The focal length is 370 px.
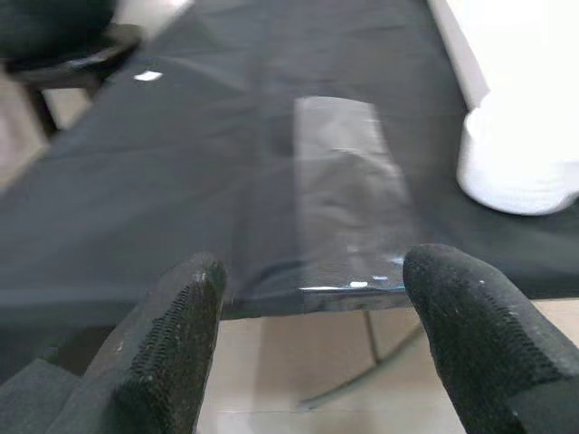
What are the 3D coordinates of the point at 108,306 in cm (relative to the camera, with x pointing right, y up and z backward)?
(-9.0, -4.4, -18.2)

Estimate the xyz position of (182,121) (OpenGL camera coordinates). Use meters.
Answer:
(-0.093, 0.083, -0.317)

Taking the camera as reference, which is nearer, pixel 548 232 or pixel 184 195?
pixel 548 232

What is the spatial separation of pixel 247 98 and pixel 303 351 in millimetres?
683

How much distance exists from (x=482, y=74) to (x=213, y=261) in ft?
0.874

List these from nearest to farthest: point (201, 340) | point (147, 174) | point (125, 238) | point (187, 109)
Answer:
point (201, 340) → point (125, 238) → point (147, 174) → point (187, 109)

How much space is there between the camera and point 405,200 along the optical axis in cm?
20.9

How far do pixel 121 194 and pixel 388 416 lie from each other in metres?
0.731

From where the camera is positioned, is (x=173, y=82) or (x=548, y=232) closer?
(x=548, y=232)

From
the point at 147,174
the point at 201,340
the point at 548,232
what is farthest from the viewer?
the point at 147,174

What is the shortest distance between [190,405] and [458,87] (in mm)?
317

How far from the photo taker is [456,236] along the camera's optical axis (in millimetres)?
187

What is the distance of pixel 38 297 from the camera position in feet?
0.624

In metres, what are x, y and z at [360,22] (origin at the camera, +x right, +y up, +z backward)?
(0.092, 0.253, -0.471)

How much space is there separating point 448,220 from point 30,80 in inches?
36.00

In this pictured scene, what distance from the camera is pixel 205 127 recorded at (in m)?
0.304

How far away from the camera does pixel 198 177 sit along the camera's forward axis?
25.1 cm

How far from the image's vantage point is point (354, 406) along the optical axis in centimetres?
77.1

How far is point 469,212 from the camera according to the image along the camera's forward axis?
0.198m

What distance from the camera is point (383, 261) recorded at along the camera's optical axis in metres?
0.179

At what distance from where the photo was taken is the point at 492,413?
0.210ft

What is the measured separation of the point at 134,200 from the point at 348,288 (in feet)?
0.499

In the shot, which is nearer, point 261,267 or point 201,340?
point 201,340
